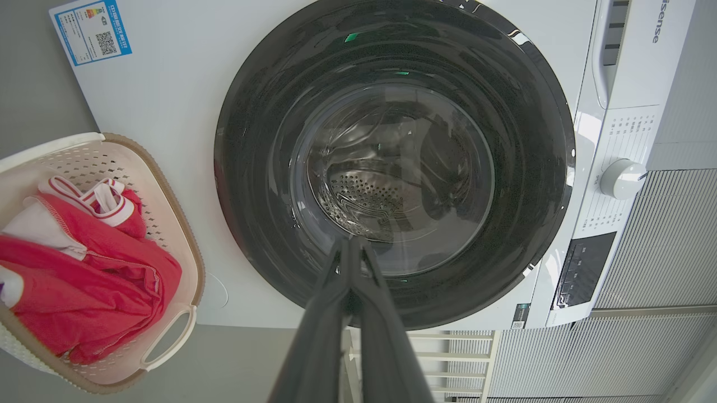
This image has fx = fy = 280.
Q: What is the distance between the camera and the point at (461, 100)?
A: 31.5 cm
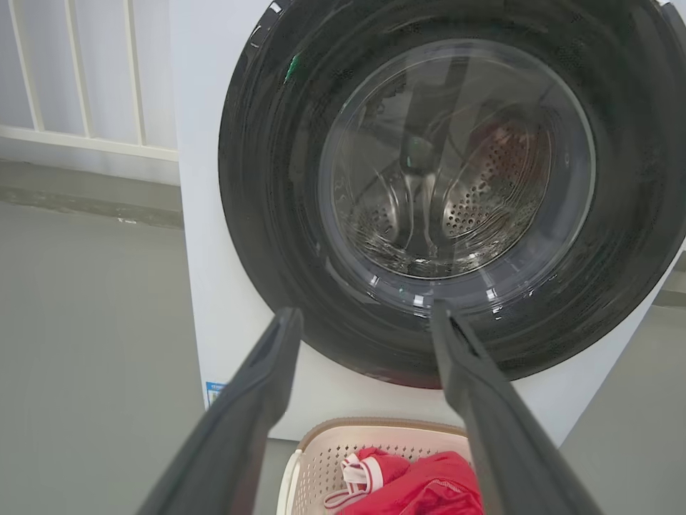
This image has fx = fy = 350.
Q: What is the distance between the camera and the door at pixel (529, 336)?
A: 37.5 cm
